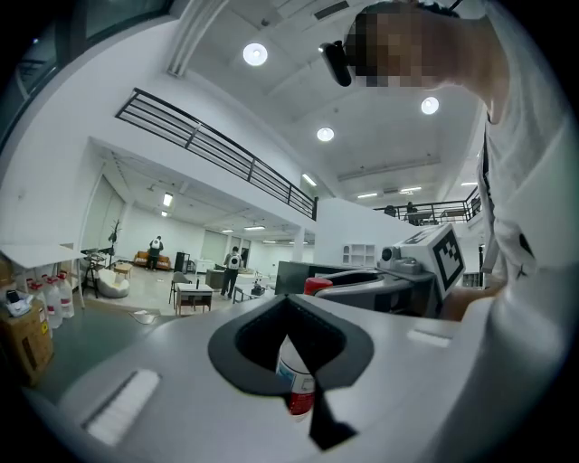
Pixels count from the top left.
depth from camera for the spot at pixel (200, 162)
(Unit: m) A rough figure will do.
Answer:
2.2
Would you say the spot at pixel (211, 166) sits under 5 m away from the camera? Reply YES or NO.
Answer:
YES.
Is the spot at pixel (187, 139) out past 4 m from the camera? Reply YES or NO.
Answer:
NO.
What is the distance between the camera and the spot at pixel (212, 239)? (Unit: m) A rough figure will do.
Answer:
6.2
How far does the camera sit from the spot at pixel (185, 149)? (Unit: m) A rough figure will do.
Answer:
1.9
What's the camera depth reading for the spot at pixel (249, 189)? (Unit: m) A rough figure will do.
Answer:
3.0
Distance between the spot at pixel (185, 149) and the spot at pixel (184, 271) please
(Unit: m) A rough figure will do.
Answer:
6.2
